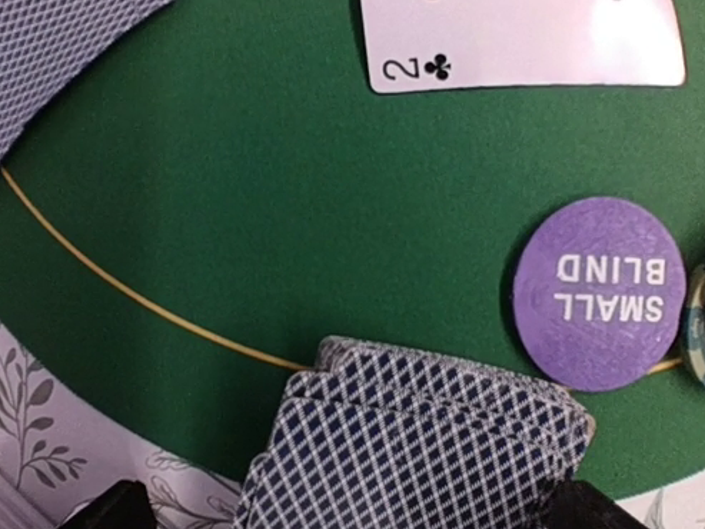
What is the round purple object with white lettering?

It is a small blind button used in poker.

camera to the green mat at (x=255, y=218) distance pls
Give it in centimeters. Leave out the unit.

11.6

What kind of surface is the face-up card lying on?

A green felt-like playing surface

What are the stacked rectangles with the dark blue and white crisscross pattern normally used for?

They are playing cards, normally used for playing card games.

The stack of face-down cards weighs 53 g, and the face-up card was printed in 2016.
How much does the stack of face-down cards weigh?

The stack of face-down cards weighs 53 g.

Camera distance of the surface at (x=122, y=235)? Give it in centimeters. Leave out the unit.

12.0

